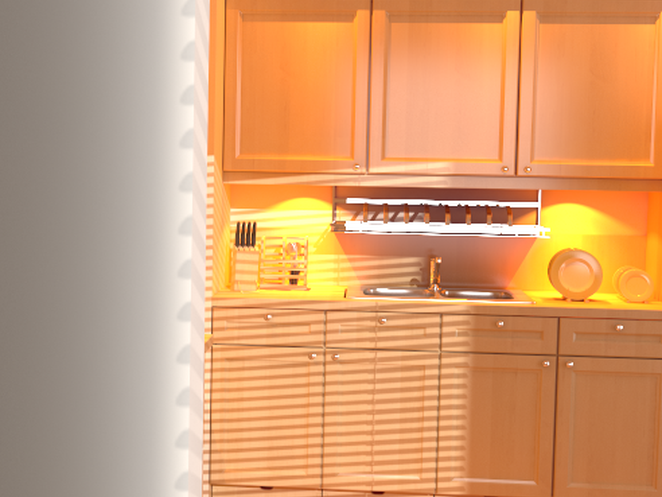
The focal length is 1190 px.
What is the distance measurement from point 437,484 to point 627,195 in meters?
1.51

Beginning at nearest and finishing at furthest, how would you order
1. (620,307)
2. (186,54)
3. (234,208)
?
(186,54) → (620,307) → (234,208)

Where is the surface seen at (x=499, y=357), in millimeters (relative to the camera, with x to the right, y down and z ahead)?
(652, 423, 4686)

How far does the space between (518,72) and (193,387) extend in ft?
12.9

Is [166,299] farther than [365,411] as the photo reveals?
No

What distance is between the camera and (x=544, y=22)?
4866 mm

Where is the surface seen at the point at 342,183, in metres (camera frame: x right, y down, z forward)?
(0.05, -0.27, 4.96)

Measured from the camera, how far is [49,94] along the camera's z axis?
3.67ft

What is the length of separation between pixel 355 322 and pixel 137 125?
11.8 ft

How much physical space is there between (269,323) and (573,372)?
119 centimetres

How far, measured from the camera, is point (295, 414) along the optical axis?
186 inches

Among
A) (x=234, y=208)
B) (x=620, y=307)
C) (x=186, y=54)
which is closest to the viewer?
(x=186, y=54)

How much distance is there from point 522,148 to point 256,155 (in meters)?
1.08

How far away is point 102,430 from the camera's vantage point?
1.14 m

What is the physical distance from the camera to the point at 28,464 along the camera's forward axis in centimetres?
114

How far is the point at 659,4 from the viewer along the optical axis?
484cm

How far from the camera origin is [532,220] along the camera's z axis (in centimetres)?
524

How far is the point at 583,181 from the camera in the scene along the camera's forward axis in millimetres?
4927

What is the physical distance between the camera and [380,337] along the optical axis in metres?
4.69

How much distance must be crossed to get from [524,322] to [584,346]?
0.81ft

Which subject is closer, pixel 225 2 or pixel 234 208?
pixel 225 2

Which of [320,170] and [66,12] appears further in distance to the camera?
[320,170]

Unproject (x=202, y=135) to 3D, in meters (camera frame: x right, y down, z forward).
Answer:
(-0.13, -0.11, 1.18)
